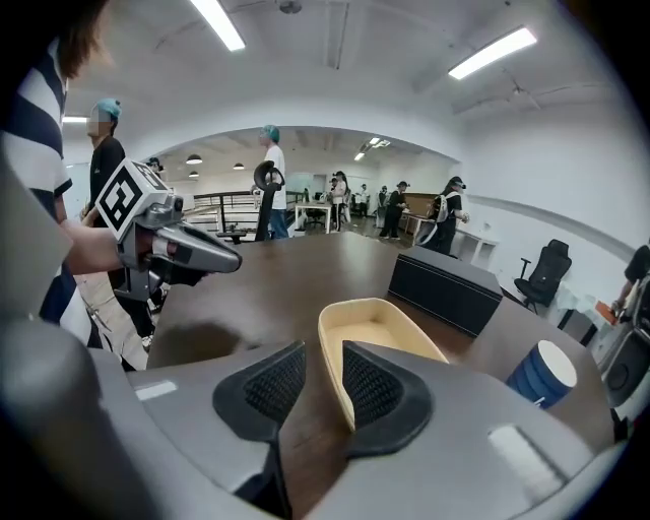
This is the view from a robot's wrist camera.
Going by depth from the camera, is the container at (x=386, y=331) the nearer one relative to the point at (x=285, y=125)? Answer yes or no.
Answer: yes
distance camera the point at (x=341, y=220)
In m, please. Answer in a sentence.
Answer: By my estimate, the point at (x=341, y=220) is 4.17 m from the camera.
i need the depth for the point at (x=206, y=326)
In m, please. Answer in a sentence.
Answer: The photo places the point at (x=206, y=326) at a depth of 0.21 m.
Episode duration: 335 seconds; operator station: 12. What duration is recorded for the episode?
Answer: The recorded duration of the episode is 335 seconds.
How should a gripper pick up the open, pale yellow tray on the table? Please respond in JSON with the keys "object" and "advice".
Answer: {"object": "pale yellow tray", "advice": "Grasp one side wall with a finger on either side of the rim, close gently, and lift slowly while keeping it level."}
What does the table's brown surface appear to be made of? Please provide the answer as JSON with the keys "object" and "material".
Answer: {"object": "brown table surface", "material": "wood or wood-effect laminate"}
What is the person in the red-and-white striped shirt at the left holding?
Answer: The striped shirt is in fact dark blue and white, and the person wearing it is holding a grey and black hand-held device with a black-and-white patterned marker on it.
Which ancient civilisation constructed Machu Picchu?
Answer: The Inca civilisation
